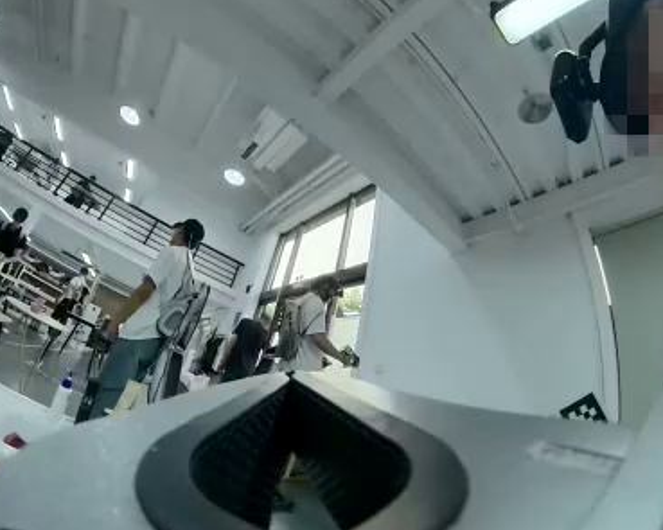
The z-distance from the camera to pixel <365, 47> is 1.2 m.
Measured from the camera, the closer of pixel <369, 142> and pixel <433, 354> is pixel <369, 142>.
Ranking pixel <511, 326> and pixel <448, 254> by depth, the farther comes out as pixel <448, 254>.
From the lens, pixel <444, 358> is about 2.5 m away.
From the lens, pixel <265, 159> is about 5.7 m away.
